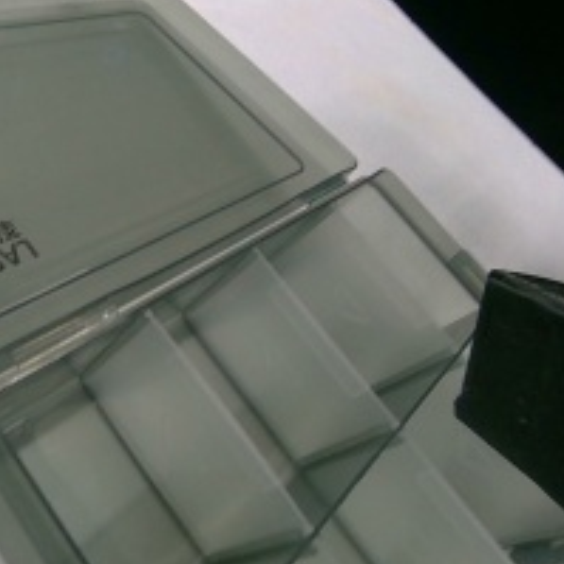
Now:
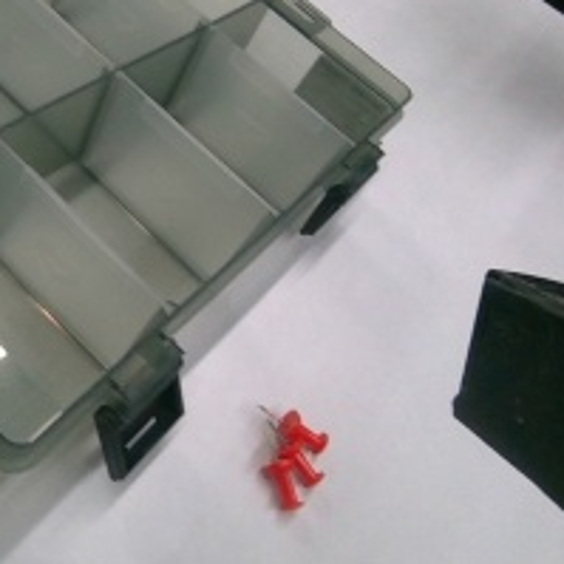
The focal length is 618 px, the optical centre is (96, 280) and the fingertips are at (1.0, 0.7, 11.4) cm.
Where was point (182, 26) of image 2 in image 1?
[422, 340]
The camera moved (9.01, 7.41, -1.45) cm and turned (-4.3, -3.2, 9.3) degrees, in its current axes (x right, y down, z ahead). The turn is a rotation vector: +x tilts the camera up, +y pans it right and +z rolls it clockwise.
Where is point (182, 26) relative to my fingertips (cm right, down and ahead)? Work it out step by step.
In image 1: (422, 340)
Lens distortion: small
Corrected for the turn = (422, 340) rotated by (4.3, 3.2, -9.3) degrees = (469, 237)
Disparity in x = 469 - 182 = 287 px
Pixels from centre = 469 - 96 = 373 px
Depth = (focal length · move right - pixels from centre · move ahead) / disparity = (618 · 9.01 - 373 · (-1.45)) / 287 = (5568.18 - (-540.85)) / 287 = 6109.03 / 287 = 21.3 cm
Right of the camera = (x - centre x) · depth / focal length = (182 - 96) · 21.3 / 618 = 3.0 cm
Down from the camera = (y - centre y) · depth / focal length = (26 - 280) · 21.3 / 618 = -8.8 cm
From the fingertips = (right, down, depth) - fingertips = (3.0, -8.8, 21.3) - (1.0, 0.7, 11.4) = (2.0, -9.5, 9.9) cm
Would closing now pinch that exact spot? no
